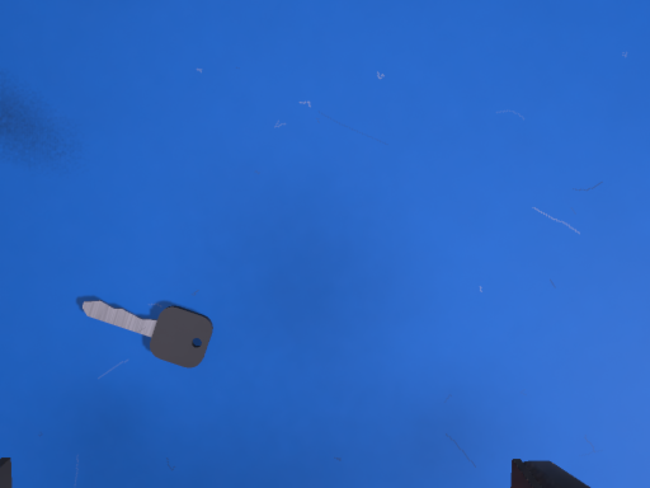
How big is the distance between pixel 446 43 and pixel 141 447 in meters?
0.20

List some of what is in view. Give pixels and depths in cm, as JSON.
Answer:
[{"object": "key", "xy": [161, 331], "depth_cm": 23.2}]

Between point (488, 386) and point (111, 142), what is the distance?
182 mm

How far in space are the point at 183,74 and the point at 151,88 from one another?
14 millimetres

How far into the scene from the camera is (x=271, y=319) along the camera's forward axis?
0.774ft

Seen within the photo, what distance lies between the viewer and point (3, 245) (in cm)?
23.0

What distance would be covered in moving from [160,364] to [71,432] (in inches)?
1.83

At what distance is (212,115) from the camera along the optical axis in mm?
229

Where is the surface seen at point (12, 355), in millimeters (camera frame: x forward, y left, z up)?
(234, 126, -45)

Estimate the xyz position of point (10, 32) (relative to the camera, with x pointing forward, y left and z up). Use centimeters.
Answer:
(22.4, 12.2, 8.2)

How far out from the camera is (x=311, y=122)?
0.23 meters

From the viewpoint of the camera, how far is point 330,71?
229 mm

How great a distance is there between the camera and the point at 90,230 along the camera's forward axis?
0.758 ft

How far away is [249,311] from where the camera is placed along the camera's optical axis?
235 millimetres

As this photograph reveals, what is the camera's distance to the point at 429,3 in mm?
228
